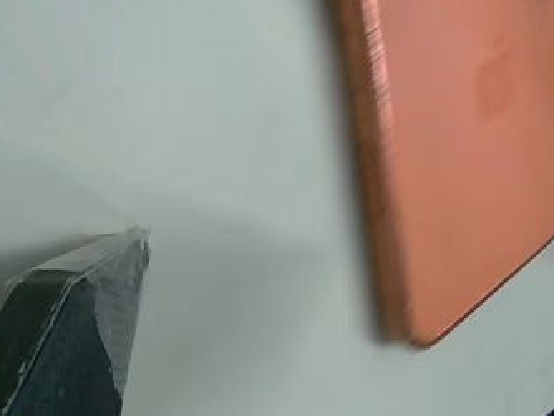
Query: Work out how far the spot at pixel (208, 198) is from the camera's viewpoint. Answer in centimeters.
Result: Depth: 11.4 cm.
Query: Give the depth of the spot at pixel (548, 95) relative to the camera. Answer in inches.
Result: I'd estimate 6.5 in.
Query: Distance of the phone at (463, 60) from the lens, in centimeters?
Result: 13.6 cm.
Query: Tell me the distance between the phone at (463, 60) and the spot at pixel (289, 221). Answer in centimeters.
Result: Estimated: 5.1 cm.
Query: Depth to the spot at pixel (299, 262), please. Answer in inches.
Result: Maybe 5.2 in.
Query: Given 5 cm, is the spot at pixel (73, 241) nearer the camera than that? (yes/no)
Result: No.
